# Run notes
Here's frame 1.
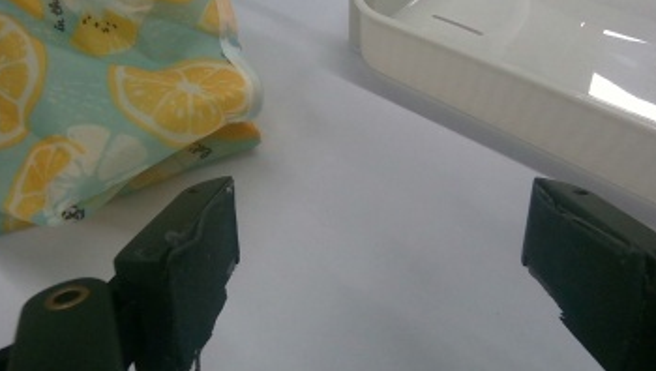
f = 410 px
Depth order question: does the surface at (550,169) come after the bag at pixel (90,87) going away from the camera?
Yes
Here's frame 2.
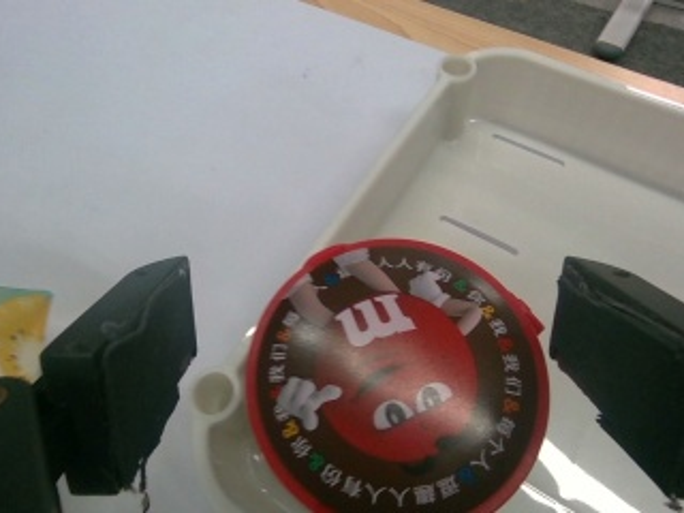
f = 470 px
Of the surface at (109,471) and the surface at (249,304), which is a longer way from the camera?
The surface at (249,304)
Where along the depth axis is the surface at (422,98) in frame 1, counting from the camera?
About 23 cm
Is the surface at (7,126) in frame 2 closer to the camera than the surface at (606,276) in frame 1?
No
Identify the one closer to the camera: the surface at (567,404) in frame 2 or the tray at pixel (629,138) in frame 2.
The surface at (567,404) in frame 2
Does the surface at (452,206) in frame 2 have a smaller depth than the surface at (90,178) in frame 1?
No
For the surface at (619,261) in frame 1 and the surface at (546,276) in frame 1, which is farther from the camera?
The surface at (546,276) in frame 1
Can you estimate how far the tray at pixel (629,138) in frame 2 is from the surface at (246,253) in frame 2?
About 17 cm
